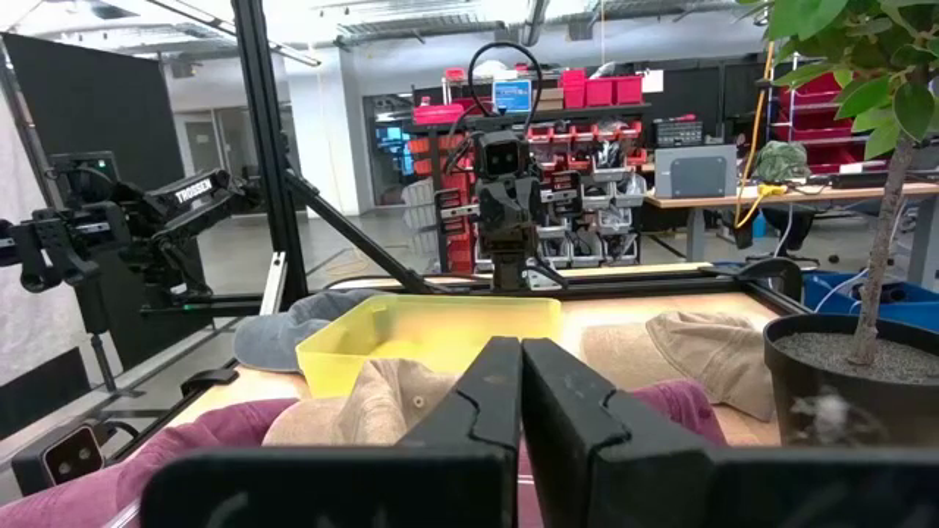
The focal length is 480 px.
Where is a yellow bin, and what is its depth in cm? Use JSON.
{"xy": [429, 329], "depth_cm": 64.2}
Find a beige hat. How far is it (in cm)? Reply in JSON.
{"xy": [702, 346], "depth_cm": 47.3}
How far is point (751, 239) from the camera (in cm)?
320.9
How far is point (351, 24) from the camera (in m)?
4.80
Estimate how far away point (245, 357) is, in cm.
61.5
